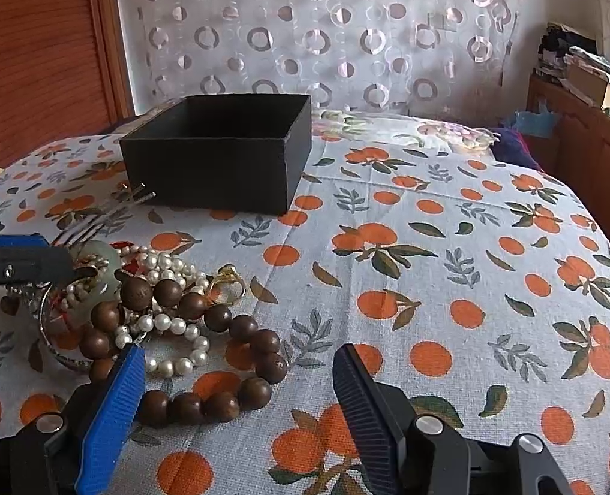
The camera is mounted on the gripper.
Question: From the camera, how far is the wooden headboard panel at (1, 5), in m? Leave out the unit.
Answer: 0.587

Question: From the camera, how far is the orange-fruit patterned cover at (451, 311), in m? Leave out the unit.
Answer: 0.188

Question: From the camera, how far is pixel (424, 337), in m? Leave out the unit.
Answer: 0.174

